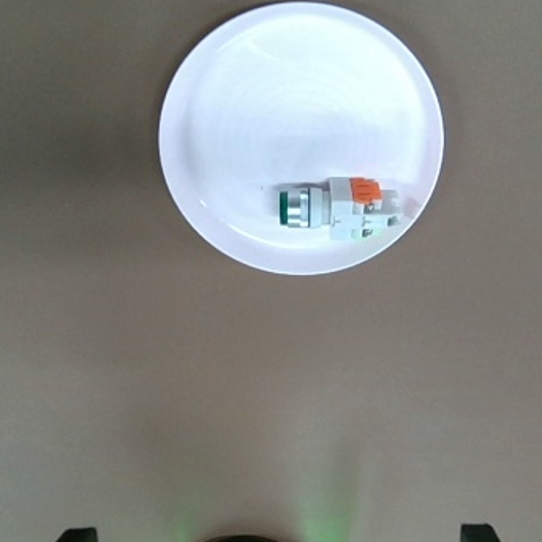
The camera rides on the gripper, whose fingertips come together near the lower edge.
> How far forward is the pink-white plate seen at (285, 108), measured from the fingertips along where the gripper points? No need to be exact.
About 25 cm, forward only.
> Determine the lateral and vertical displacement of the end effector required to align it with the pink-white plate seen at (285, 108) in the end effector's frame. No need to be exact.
Move 1 cm to the left and 16 cm up.
